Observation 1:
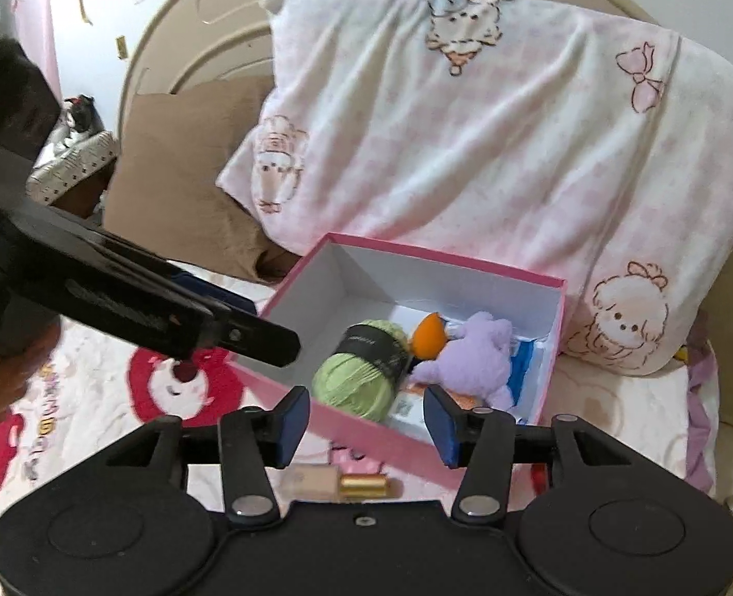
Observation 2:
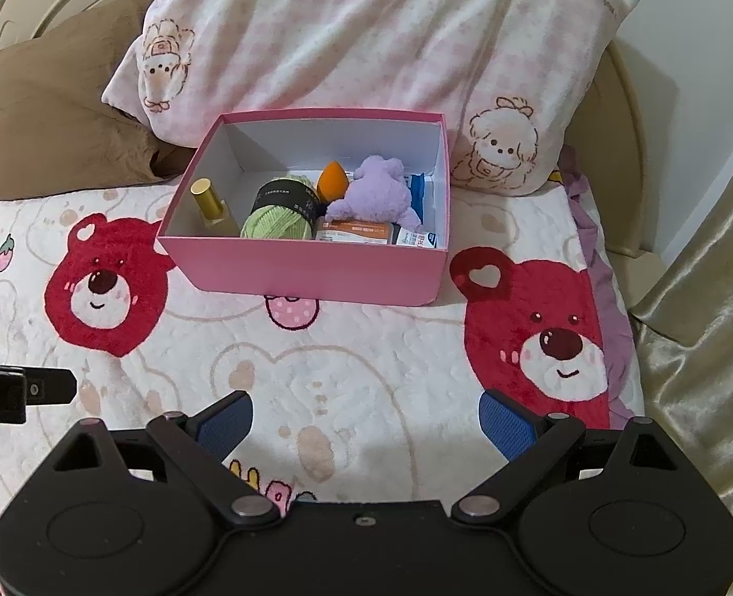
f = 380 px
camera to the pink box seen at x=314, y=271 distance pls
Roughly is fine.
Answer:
38cm
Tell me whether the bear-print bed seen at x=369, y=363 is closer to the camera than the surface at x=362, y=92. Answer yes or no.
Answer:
yes
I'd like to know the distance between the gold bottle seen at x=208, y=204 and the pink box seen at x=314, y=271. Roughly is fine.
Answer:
15cm
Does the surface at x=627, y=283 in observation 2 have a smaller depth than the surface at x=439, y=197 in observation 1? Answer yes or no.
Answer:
no
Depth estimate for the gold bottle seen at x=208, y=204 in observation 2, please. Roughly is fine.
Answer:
39cm
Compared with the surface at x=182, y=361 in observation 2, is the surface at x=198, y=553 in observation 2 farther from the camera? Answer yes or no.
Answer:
no
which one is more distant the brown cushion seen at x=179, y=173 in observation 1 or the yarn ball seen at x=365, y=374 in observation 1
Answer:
the brown cushion
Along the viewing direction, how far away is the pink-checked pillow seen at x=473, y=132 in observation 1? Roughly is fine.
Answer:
38cm
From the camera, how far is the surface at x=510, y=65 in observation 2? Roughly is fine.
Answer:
40cm
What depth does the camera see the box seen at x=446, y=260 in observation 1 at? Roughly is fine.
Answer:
42cm
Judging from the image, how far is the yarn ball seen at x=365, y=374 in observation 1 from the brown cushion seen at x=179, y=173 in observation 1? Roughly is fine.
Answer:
53cm
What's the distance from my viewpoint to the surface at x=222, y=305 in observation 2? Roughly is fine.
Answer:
43cm
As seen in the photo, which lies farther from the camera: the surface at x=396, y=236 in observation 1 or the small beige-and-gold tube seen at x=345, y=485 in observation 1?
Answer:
the surface at x=396, y=236 in observation 1
